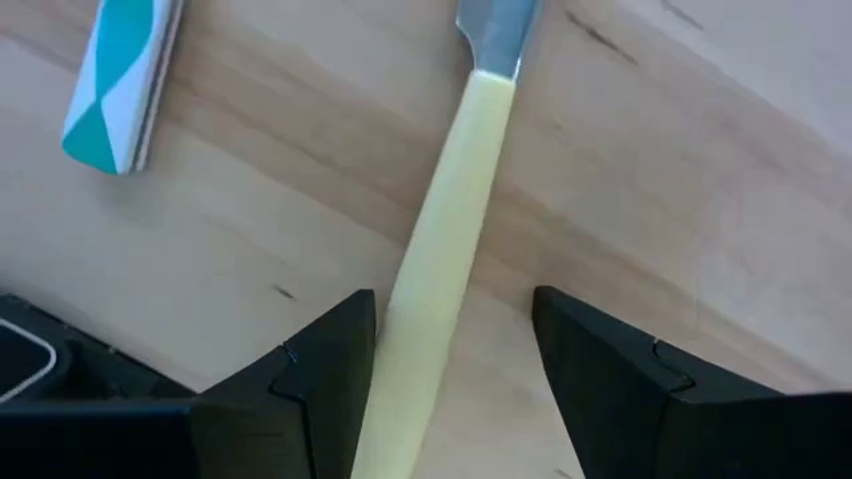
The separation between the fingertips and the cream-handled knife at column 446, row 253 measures 2.2 centimeters.
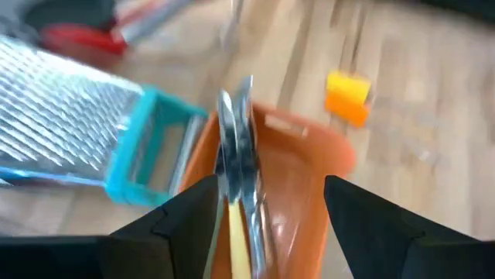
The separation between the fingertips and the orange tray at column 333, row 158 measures 16.2 centimeters.
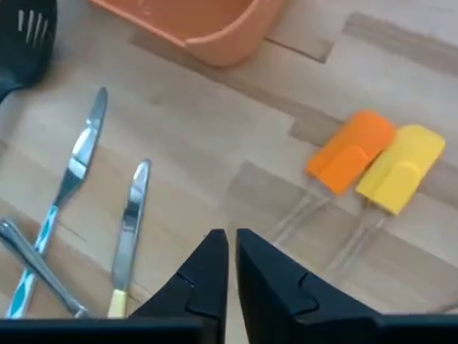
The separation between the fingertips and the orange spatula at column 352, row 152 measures 16.6 centimeters.
